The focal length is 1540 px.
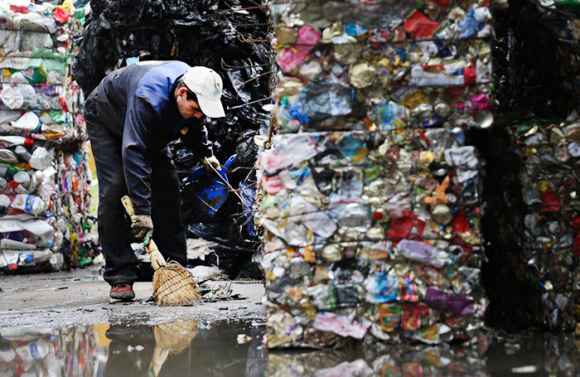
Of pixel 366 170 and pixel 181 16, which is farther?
pixel 181 16

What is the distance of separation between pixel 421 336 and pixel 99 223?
439 centimetres

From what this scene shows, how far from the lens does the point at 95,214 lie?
2030 centimetres

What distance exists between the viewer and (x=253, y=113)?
12234 millimetres

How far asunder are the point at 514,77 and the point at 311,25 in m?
2.14

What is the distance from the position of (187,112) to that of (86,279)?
4.09m

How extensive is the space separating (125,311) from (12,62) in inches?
211

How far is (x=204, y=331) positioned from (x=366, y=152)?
1.59 m

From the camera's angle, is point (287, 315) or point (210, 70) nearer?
point (287, 315)

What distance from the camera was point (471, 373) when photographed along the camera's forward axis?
16.1 ft

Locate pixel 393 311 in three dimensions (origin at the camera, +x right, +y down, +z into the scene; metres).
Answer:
(0.38, 0.45, 5.63)

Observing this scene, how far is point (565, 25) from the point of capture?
6.41 meters

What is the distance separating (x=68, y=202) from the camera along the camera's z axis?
14891mm

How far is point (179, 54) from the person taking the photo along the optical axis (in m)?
13.0

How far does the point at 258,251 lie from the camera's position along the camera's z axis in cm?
1095

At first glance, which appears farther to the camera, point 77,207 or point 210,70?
point 77,207

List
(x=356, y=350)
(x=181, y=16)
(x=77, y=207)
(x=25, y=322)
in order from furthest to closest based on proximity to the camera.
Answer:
1. (x=77, y=207)
2. (x=181, y=16)
3. (x=25, y=322)
4. (x=356, y=350)

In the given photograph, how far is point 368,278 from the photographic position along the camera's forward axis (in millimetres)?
5648

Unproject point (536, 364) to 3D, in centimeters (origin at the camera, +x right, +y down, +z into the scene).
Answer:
(82, 59, 515)

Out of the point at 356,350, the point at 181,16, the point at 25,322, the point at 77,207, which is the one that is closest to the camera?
the point at 356,350

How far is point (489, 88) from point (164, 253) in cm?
473

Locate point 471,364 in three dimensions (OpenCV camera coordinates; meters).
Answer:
(0.61, 0.58, 5.14)

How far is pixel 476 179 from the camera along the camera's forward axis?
18.5ft
